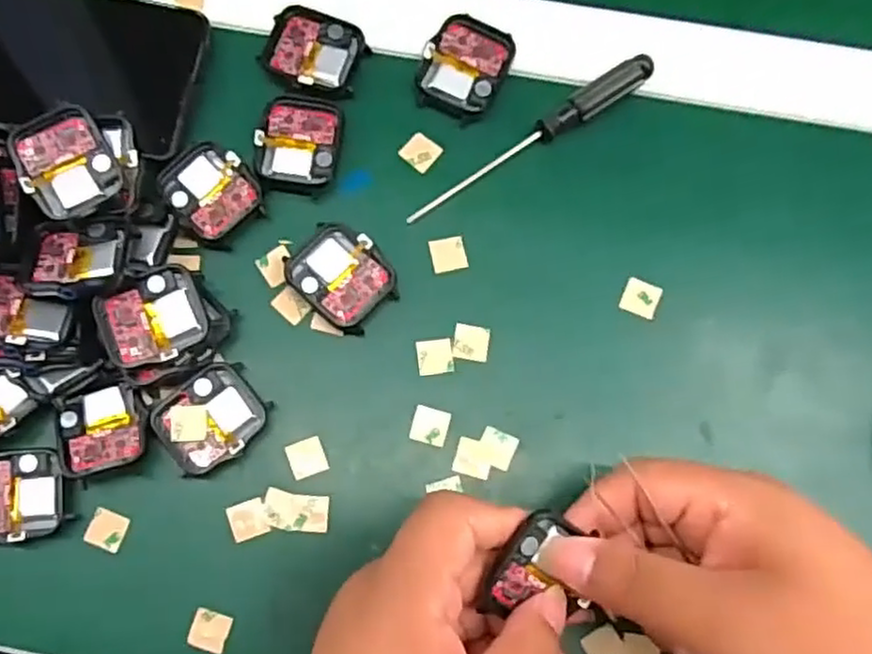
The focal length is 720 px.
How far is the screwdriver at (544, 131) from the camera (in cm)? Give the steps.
Edge pixels: (406, 218), (653, 61)
Actual size parallel to the image plane ≈ 13.4 cm
Apparent size = √((653 - 406)² + (218 - 61)²) = 293 px
Depth = focal length · actual size / apparent size = 720 · 13.4 / 293 = 32.9 cm
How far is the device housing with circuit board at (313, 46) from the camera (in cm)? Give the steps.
Edge pixels: (269, 35), (357, 69)
Actual size parallel to the image plane ≈ 4.5 cm
Apparent size = √((357 - 269)² + (69 - 35)²) = 94 px
Depth = focal length · actual size / apparent size = 720 · 4.5 / 94 = 34.5 cm
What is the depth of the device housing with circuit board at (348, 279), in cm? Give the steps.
Edge pixels: (319, 227), (392, 299)
Actual size parallel to the image plane ≈ 4.6 cm
Apparent size = √((392 - 319)² + (299 - 227)²) = 103 px
Depth = focal length · actual size / apparent size = 720 · 4.6 / 103 = 32.2 cm
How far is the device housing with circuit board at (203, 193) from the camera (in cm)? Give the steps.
Edge pixels: (180, 155), (239, 227)
Actual size parallel to the image plane ≈ 4.2 cm
Apparent size = √((239 - 180)² + (227 - 155)²) = 93 px
Depth = focal length · actual size / apparent size = 720 · 4.2 / 93 = 32.5 cm
